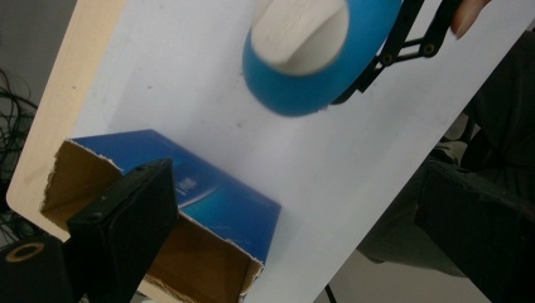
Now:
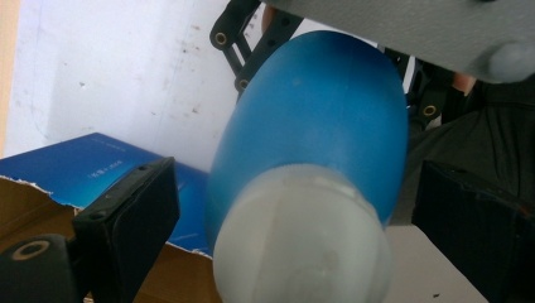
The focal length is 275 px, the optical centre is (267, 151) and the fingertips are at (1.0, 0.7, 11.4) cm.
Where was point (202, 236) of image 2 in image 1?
[235, 231]
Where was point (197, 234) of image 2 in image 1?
[230, 227]
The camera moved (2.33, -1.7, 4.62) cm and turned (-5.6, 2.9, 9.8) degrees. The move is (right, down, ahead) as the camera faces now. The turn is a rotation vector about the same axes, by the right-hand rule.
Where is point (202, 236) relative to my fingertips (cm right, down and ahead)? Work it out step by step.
In image 1: (235, 231)
Lens distortion: small
With the camera's turn undone = (235, 231) rotated by (5.6, -2.9, -9.8) degrees = (233, 208)
Parallax in x = 233 - 202 = 31 px
Pixels from centre = 233 - 267 = -34 px
Depth = (focal length * move right - pixels from centre * move ahead) / parallax = (275 * 2.33 - (-34) * 4.62) / 31 = (640.75 - (-157.08)) / 31 = 797.83 / 31 = 25.7 cm
Right of the camera = (x - centre x) * depth / focal length = (202 - 267) * 25.7 / 275 = -6.1 cm
Down from the camera = (y - centre y) * depth / focal length = (236 - 151) * 25.7 / 275 = 7.9 cm
From the fingertips = (right, down, depth) - fingertips = (-6.1, 7.9, 25.7) - (1.0, 0.7, 11.4) = (-7.1, 7.2, 14.3) cm
Is that point where the fingertips would close? no
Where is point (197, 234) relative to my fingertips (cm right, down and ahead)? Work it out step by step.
In image 1: (230, 227)
Lens distortion: small
With the camera's turn undone = (230, 227) rotated by (5.6, -2.9, -9.8) degrees = (228, 206)
Parallax in x = 228 - 197 = 31 px
Pixels from centre = 228 - 267 = -39 px
Depth = (focal length * move right - pixels from centre * move ahead) / parallax = (275 * 2.33 - (-39) * 4.62) / 31 = (640.75 - (-180.18)) / 31 = 820.93 / 31 = 26.5 cm
Right of the camera = (x - centre x) * depth / focal length = (197 - 267) * 26.5 / 275 = -6.7 cm
Down from the camera = (y - centre y) * depth / focal length = (234 - 151) * 26.5 / 275 = 8.0 cm
From the fingertips = (right, down, depth) - fingertips = (-6.7, 8.0, 26.5) - (1.0, 0.7, 11.4) = (-7.7, 7.3, 15.1) cm
Is that point where the fingertips would close? no
